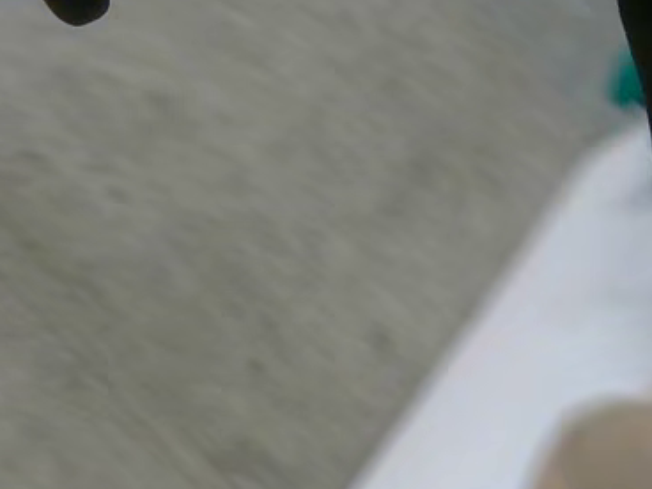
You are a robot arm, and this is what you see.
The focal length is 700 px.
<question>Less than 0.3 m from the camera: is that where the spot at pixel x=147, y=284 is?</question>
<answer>nope</answer>
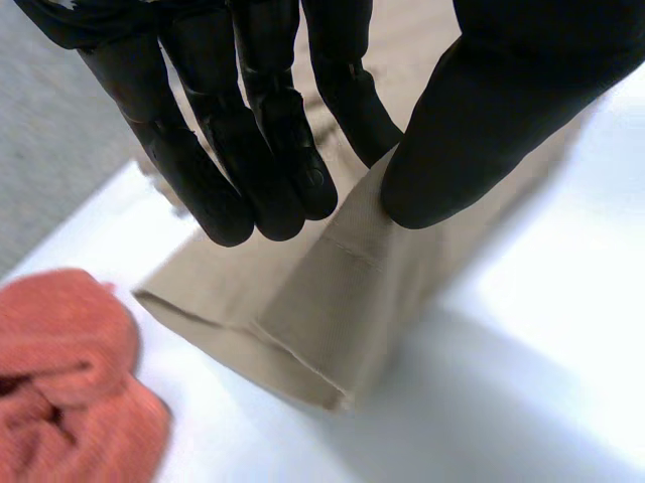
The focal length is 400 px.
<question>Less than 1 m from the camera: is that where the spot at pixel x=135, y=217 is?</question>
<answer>yep</answer>
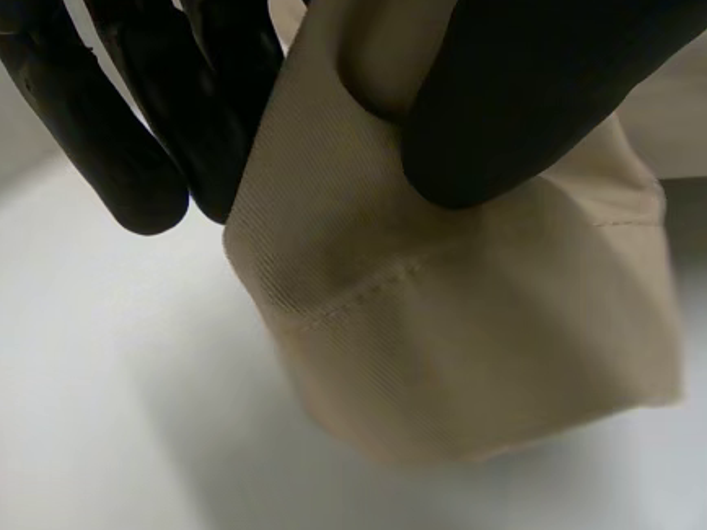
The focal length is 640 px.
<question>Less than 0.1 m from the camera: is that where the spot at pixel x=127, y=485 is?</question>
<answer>nope</answer>
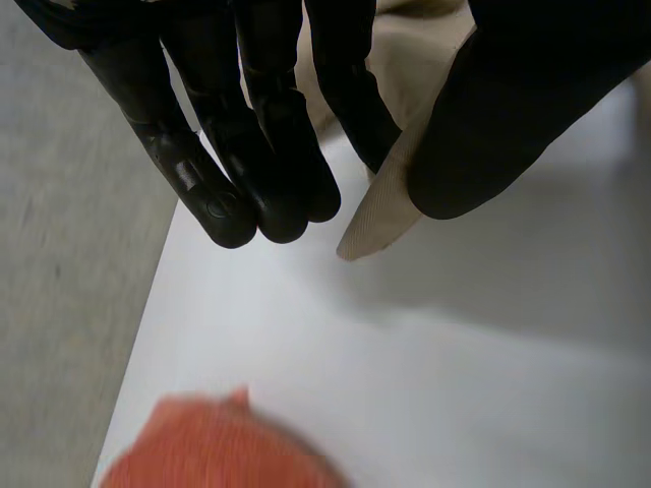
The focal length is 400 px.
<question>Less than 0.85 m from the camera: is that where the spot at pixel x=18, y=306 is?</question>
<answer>yep</answer>
